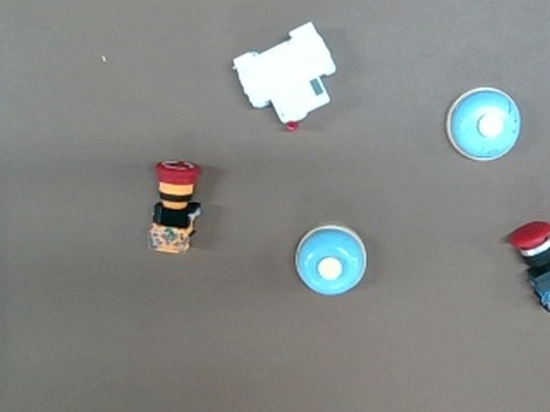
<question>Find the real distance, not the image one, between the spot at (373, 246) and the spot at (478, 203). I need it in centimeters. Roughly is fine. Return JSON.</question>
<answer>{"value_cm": 10}</answer>
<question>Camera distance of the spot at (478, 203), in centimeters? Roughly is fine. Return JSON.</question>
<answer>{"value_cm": 59}</answer>
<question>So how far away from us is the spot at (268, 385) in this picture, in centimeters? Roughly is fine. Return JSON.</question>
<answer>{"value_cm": 64}</answer>
